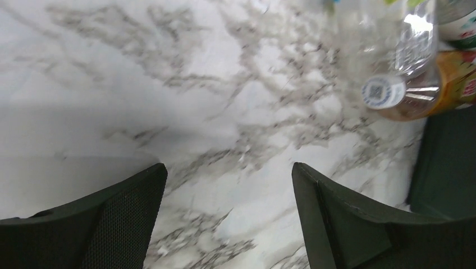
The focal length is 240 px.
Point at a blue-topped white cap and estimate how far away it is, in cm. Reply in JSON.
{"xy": [384, 89], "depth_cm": 20.1}
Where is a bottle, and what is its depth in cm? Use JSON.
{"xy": [407, 99], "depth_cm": 22.4}
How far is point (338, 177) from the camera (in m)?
0.278
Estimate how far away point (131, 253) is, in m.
0.100
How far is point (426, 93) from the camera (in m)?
0.212
